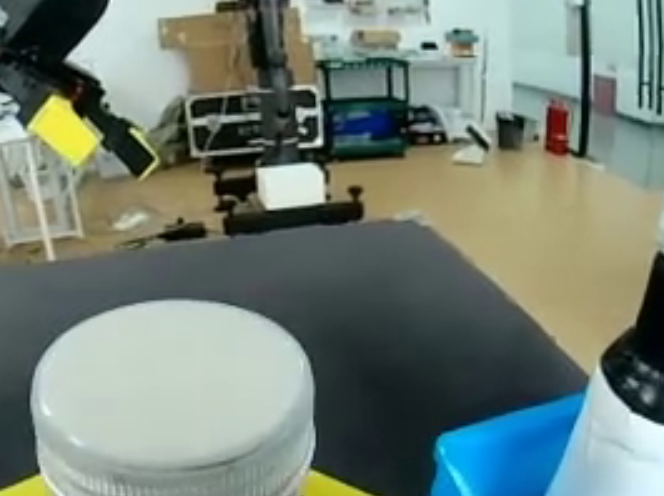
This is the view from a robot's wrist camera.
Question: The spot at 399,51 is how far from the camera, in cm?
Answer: about 425.3 centimetres

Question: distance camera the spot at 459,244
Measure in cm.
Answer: about 255.7 centimetres

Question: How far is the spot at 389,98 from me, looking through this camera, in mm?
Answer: about 4146 millimetres

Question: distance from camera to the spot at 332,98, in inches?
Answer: about 159.9 inches

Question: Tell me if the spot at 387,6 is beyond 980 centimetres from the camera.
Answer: no

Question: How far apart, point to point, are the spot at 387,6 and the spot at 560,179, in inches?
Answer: about 80.6 inches

